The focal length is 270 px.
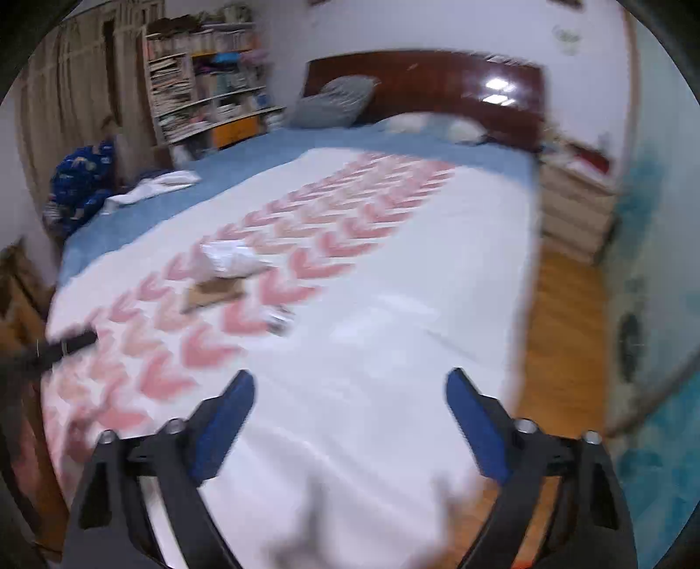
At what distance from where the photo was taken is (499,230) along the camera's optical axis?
1.520ft

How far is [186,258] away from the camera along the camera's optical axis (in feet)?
1.553

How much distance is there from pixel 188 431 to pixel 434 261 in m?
0.383

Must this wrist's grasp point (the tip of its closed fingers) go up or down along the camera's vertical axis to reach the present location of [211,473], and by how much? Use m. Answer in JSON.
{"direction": "down", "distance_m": 0.018}

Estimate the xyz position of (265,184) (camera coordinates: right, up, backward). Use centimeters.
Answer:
(-27.0, 36.8, -76.4)

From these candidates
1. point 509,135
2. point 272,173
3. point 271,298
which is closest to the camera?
point 271,298

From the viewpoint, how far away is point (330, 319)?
0.317m

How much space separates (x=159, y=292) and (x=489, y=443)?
1.677ft

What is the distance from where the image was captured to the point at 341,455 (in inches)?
7.49

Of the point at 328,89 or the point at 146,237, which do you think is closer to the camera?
the point at 146,237

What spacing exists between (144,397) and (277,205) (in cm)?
52.9

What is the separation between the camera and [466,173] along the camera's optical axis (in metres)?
0.677

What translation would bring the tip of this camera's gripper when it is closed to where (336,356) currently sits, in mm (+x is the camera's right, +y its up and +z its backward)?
(-15, -22, -143)

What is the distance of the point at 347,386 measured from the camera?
0.242 metres

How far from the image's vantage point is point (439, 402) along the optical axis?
0.226 metres

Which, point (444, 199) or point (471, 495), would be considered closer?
point (471, 495)

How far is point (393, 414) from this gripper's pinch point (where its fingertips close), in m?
0.116

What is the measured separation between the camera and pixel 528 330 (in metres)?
0.862

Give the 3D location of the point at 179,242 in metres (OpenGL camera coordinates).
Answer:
(-0.403, 0.135, -0.528)

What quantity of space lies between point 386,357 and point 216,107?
2.547 metres

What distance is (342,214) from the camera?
0.547 metres

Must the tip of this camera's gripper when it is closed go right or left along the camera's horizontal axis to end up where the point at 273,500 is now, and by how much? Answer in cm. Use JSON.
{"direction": "left", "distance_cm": 6.0}

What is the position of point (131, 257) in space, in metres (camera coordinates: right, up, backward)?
(-0.557, 0.108, -0.506)

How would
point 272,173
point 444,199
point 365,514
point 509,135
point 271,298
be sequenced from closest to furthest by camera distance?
1. point 365,514
2. point 271,298
3. point 444,199
4. point 272,173
5. point 509,135

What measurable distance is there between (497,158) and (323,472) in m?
1.252

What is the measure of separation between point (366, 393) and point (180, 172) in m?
1.265

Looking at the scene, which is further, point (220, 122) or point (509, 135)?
point (220, 122)
